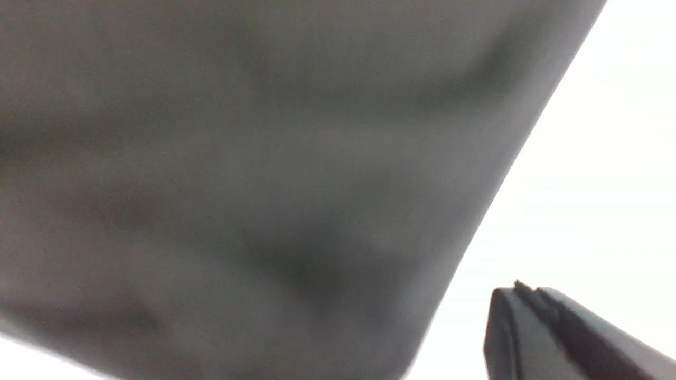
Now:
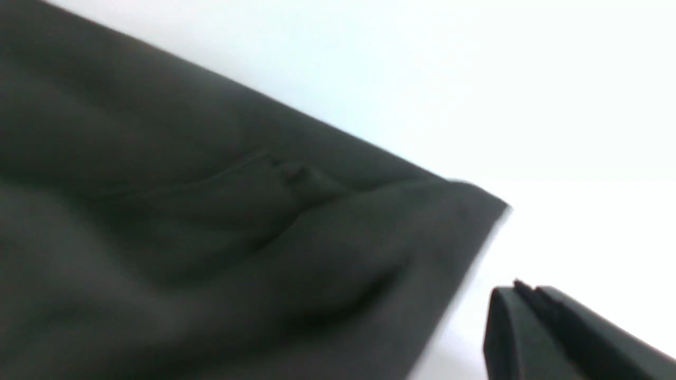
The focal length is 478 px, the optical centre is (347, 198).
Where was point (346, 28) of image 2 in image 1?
out of view
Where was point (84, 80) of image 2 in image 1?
out of view
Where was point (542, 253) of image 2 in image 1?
[614, 21]
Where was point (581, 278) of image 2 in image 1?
[655, 46]
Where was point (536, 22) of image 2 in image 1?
out of view
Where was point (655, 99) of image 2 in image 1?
out of view
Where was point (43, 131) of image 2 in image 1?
out of view
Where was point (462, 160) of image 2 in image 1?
out of view
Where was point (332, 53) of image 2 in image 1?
out of view
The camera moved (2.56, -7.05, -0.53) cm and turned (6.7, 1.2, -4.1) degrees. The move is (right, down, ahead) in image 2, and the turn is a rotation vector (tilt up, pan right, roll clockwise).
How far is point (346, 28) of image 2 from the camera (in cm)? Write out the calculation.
Match in image 1: out of view, so can't triangulate
Estimated depth ~ 22.3 cm
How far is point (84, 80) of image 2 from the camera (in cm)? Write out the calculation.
Match in image 1: out of view, so can't triangulate
Estimated depth ~ 22.4 cm
